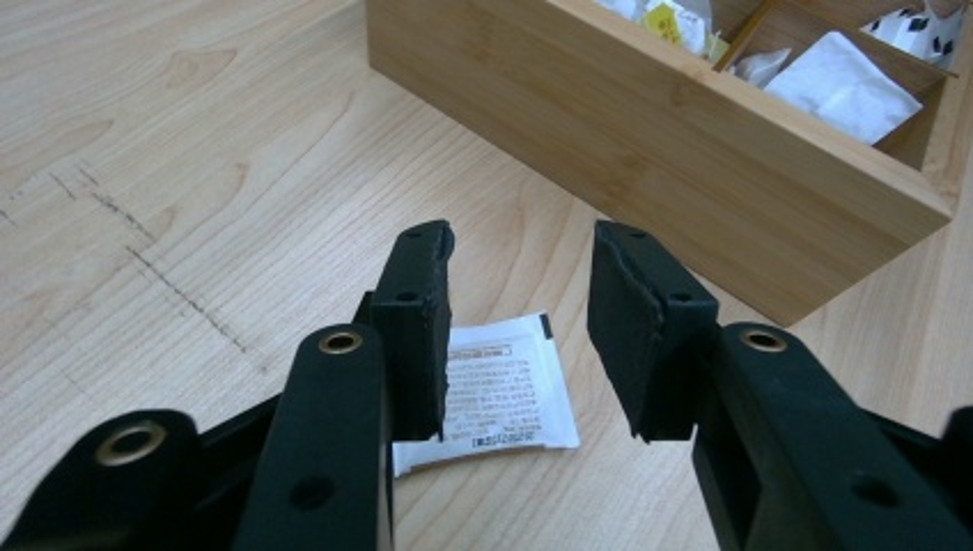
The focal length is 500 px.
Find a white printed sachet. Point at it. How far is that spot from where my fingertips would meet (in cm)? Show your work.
Where the fingertips would meet: pixel (508, 254), depth ≈ 10.8 cm
White printed sachet: pixel (494, 398), depth ≈ 16.4 cm
Forward = object depth - fingertip depth = 16.4 - 10.8 = 5.6 cm
Right of the fingertips ≈ -0.2 cm
Down from the fingertips ≈ 4.5 cm
Straight-line distance = sqrt(forward^2 + right^2 + down^2) = sqrt(5.6^2 + (-0.2)^2 + 4.5^2) = 7.2 cm
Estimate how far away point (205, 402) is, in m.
0.156
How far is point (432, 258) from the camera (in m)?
0.094
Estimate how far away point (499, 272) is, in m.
0.197
